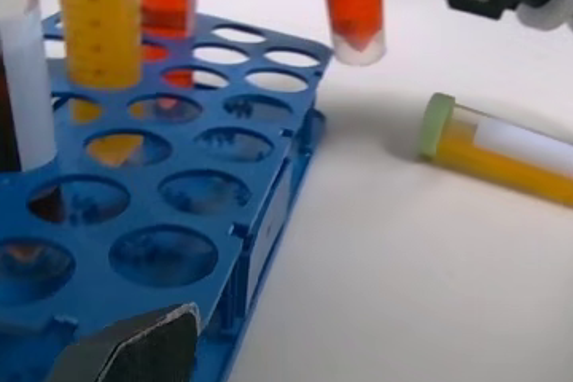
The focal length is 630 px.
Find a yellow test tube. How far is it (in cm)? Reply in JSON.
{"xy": [463, 140], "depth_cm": 33.0}
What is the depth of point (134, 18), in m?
0.242
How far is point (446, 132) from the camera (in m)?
0.331
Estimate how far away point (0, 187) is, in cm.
18.0
